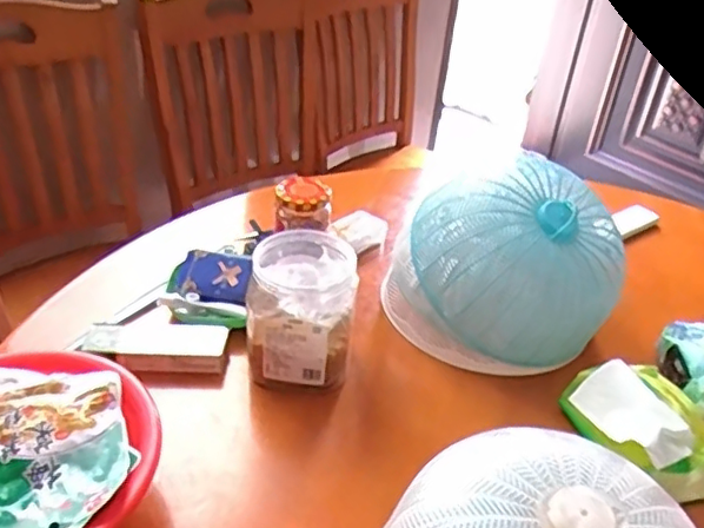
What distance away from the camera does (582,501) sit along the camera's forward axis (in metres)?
0.462

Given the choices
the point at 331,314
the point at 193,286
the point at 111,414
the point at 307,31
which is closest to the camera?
the point at 111,414

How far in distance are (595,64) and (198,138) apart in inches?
69.49

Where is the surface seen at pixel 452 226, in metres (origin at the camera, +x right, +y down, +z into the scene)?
(0.105, -0.039, 0.728)

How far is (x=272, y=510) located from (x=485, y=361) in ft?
0.946

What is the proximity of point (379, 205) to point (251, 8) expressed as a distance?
72.2cm

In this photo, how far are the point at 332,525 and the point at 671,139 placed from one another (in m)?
2.344

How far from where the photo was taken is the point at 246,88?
1.617 metres

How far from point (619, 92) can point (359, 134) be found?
3.987 feet

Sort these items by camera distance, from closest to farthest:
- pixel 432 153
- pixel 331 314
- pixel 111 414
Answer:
pixel 111 414, pixel 331 314, pixel 432 153

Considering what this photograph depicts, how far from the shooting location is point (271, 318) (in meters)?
0.675

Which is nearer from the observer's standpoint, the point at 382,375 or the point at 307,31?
the point at 382,375

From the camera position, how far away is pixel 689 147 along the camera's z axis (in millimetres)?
2489

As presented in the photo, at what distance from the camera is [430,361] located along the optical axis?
78.4 centimetres

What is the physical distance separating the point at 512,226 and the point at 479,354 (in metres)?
0.144

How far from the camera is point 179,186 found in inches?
62.76

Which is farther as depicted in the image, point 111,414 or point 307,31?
point 307,31

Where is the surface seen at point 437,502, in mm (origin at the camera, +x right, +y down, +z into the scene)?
(59, 166, 485)

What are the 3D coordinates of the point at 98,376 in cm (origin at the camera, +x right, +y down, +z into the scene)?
(-22.0, 9.7, 60.4)

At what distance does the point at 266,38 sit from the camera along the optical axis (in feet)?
5.146

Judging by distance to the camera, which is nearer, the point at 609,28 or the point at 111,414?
the point at 111,414

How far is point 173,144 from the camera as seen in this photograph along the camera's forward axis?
1.608 m

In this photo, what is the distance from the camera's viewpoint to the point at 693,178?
2460 mm
